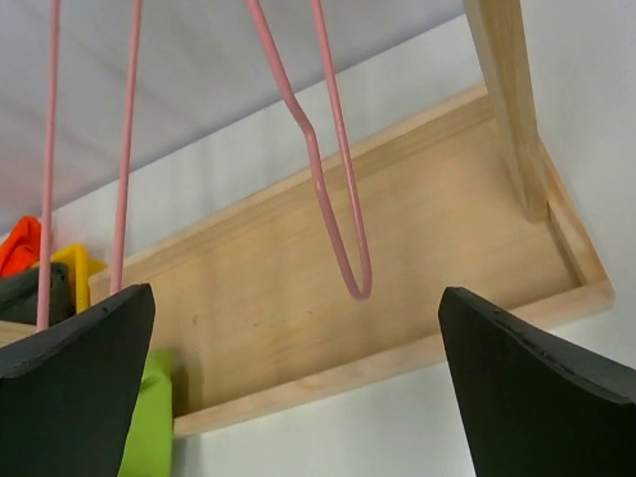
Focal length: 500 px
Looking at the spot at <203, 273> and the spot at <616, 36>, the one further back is the spot at <203, 273>.
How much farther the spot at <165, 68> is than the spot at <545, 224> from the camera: 136 mm.
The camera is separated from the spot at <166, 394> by 577 mm.
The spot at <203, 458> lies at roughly 572 mm from the camera.
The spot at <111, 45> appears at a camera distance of 600 mm.
